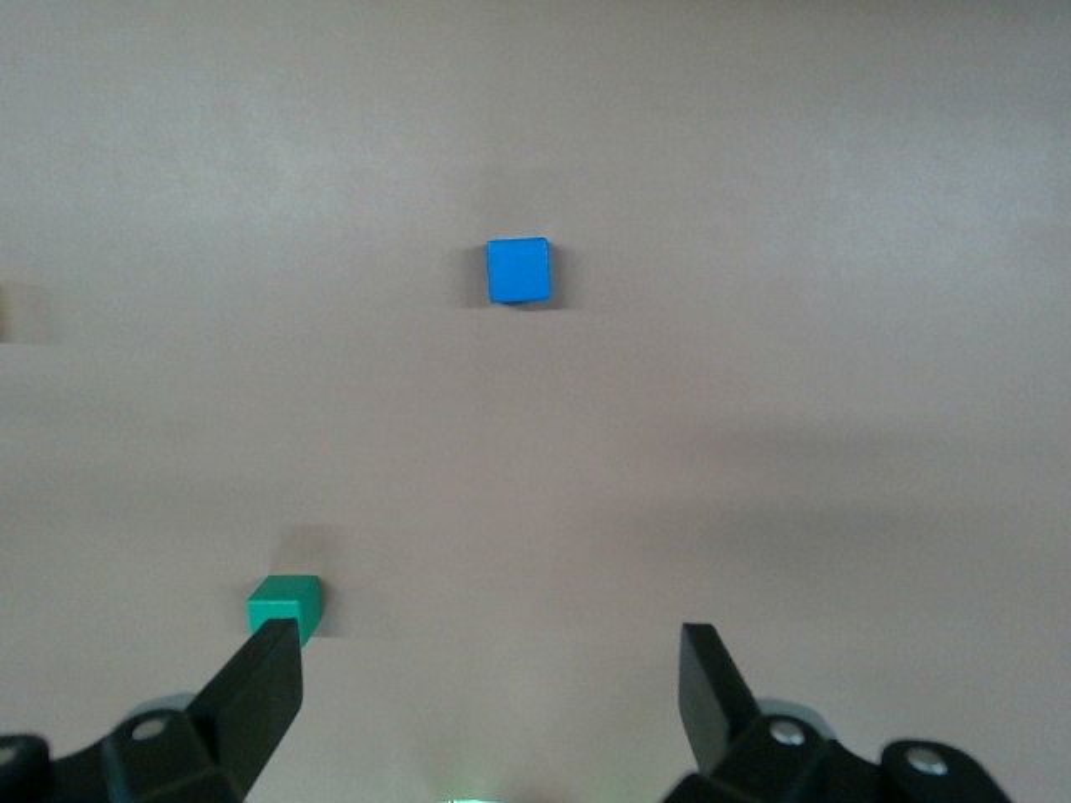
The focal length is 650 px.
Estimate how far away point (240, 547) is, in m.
0.62
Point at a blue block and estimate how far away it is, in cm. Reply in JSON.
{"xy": [519, 263], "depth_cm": 52.1}
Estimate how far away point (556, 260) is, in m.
0.57
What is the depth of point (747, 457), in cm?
60.5
